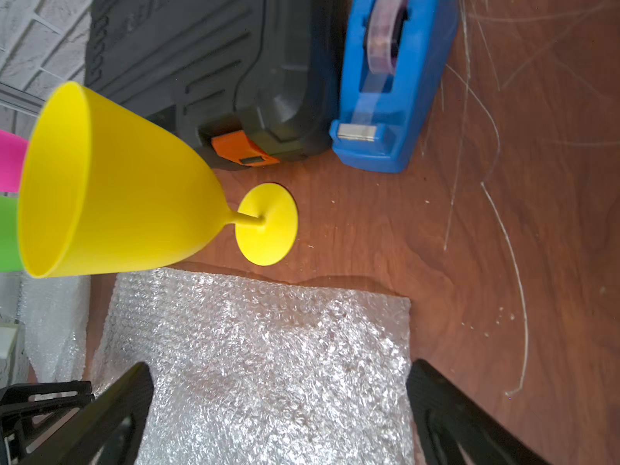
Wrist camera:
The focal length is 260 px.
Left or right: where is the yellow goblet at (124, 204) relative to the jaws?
The answer is left.

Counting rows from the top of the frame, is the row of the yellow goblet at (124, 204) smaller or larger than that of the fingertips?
The row number is smaller for the yellow goblet at (124, 204).

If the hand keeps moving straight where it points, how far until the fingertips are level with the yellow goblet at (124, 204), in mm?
About 36 mm, forward only.

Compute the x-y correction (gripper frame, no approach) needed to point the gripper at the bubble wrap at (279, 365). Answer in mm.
Move 4 mm to the left and 115 mm down.

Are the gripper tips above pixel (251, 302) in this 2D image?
No.

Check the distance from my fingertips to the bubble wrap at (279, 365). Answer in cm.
That's about 14.8 cm.

